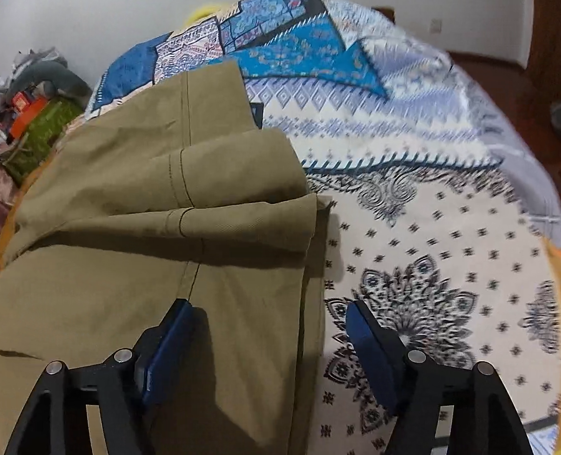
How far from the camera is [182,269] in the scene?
129 mm

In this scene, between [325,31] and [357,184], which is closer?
[357,184]

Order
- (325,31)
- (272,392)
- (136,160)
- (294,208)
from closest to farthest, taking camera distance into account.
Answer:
(272,392) < (294,208) < (136,160) < (325,31)

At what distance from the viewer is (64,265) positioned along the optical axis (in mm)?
124

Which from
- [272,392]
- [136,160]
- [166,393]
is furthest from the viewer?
[136,160]

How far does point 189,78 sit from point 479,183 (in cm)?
30.2

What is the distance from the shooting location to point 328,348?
0.119 metres

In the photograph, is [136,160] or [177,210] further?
[136,160]

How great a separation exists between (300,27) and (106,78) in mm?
530

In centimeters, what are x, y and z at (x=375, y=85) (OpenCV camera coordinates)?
(11.4, -17.0, 25.9)

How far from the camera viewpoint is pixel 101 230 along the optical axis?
0.120 metres

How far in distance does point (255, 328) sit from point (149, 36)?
1555 mm

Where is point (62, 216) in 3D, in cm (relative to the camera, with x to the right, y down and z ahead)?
(-13.8, -1.0, 12.1)

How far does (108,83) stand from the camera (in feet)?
1.590

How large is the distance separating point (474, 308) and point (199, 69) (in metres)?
0.330

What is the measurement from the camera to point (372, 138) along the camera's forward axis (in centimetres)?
21.5

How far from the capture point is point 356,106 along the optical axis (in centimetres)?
23.1

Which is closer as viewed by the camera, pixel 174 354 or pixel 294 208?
pixel 174 354

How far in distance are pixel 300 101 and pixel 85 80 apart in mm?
1706

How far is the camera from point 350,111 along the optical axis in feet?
0.747

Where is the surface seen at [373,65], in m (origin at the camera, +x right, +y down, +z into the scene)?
(0.120, -0.207, 0.266)

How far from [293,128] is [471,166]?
6.63 inches

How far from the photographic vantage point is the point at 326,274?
0.153 meters
